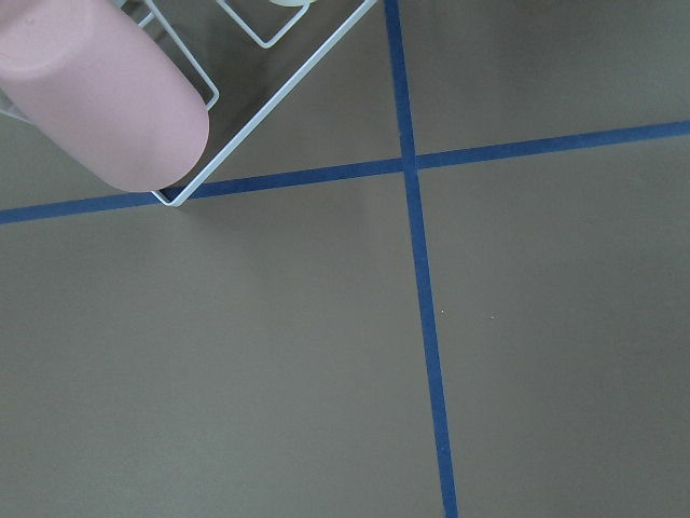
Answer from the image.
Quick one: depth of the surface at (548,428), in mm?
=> 357 millimetres.
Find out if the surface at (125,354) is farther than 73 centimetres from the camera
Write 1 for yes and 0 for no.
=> 0
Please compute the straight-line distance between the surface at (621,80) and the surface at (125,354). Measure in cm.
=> 40.2 centimetres.
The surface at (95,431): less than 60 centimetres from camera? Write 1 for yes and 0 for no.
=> 1
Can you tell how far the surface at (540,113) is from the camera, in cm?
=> 34.8 centimetres.
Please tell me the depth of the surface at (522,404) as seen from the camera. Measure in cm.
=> 35.7 centimetres.
